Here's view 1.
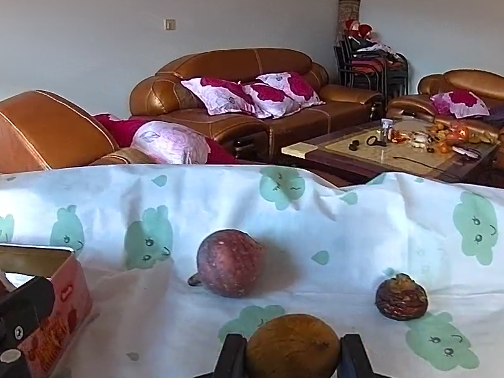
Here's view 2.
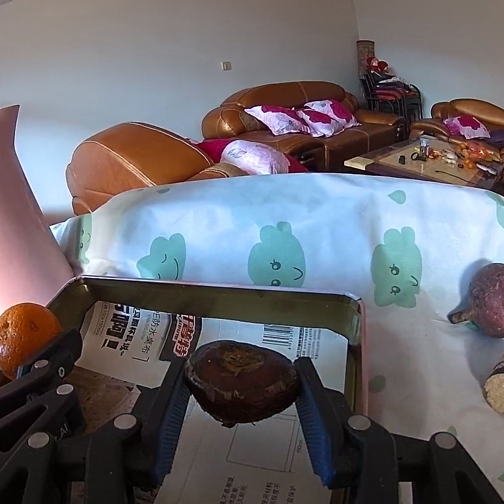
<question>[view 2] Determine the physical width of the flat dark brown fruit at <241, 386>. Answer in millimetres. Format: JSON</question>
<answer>{"estimate_mm": 37}</answer>
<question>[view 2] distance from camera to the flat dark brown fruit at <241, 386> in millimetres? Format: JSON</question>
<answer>{"estimate_mm": 94}</answer>
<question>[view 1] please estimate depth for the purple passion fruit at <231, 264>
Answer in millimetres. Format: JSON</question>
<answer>{"estimate_mm": 262}</answer>
